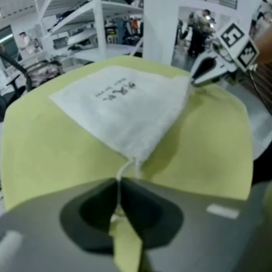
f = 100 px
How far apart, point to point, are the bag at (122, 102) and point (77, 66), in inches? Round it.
about 98 in
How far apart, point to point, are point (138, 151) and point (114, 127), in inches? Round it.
about 2 in
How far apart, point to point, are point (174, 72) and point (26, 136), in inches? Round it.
about 19 in
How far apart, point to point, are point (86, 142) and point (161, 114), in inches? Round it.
about 6 in
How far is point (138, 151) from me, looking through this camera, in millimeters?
about 139 mm
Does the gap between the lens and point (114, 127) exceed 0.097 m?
yes
